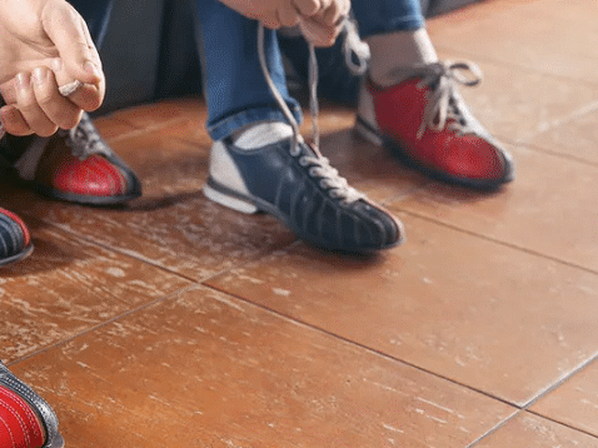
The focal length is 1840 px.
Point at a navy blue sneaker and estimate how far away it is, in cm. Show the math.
Location: (299, 194)
Edge pixels: (212, 157), (402, 239)
Apparent span = √((402 - 212)² + (239 - 157)²) = 207 px
Physical span ≈ 23.6 cm
Distance from the camera = focal length × physical span / apparent span = 1840 × 23.6 / 207 = 209.8 cm
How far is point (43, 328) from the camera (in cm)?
182.4
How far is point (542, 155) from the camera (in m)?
2.419
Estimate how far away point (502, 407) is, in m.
1.741
